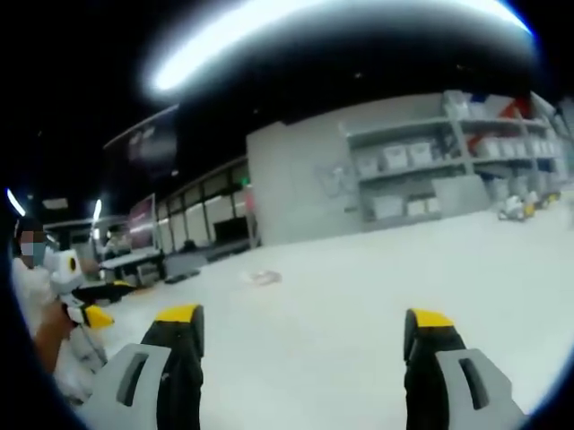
The camera sees the spot at pixel (300, 272) at a depth of 0.54 m.
Comparing the spot at pixel (164, 118) with the spot at pixel (261, 230), the nearer to the camera is the spot at pixel (164, 118).
The distance between the lens and the spot at pixel (445, 170) is 2.17 m.
Of the two, the spot at pixel (420, 123) and the spot at pixel (441, 307), the one nearest the camera is the spot at pixel (441, 307).
Measured from the camera, the spot at pixel (273, 61) is 1.99 m away.
